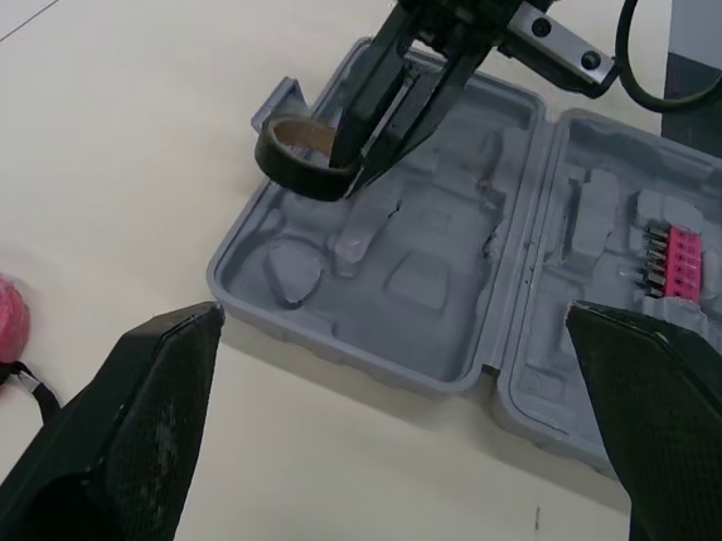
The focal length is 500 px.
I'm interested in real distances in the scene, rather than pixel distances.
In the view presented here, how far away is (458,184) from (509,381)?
0.11 meters

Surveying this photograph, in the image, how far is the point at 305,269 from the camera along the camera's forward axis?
8.70 inches

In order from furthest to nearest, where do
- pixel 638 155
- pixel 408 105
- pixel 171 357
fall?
1. pixel 638 155
2. pixel 408 105
3. pixel 171 357

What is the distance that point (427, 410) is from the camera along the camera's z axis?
20.7 centimetres

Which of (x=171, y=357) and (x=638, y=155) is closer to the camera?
(x=171, y=357)

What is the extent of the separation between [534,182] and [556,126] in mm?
48

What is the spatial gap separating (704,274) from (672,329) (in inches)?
8.27

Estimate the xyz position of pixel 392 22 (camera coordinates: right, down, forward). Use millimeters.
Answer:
(11, -87, 173)

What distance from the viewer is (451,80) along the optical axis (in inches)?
6.75

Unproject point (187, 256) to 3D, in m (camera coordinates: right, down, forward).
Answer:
(-0.079, -0.006, 0.224)

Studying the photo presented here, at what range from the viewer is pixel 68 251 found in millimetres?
219

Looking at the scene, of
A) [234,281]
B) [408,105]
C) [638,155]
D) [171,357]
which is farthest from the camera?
[638,155]

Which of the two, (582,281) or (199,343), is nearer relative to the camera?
(199,343)

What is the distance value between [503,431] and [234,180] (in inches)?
6.83

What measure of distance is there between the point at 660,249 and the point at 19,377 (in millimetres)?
298

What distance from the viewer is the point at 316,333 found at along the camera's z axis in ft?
0.65

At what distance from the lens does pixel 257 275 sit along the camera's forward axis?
215mm

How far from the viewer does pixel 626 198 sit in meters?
0.27

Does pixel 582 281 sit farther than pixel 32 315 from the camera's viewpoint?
Yes

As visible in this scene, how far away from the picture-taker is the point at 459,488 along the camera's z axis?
194mm

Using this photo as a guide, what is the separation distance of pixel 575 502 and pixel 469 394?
58mm

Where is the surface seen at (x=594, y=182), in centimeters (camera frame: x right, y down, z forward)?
(12.5, -4.7, 26.6)

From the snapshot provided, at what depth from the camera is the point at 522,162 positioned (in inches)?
10.62
